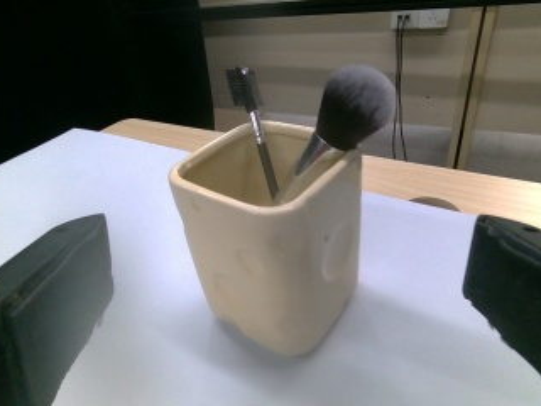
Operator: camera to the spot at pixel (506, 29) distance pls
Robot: 112.7 cm
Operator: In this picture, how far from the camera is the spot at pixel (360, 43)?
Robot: 132.3 cm
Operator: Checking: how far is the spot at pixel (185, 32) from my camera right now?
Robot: 121.3 cm
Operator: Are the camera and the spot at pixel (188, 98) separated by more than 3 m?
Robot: no
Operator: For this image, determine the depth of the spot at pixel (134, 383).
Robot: 21.1 cm
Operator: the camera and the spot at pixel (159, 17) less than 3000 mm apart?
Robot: yes
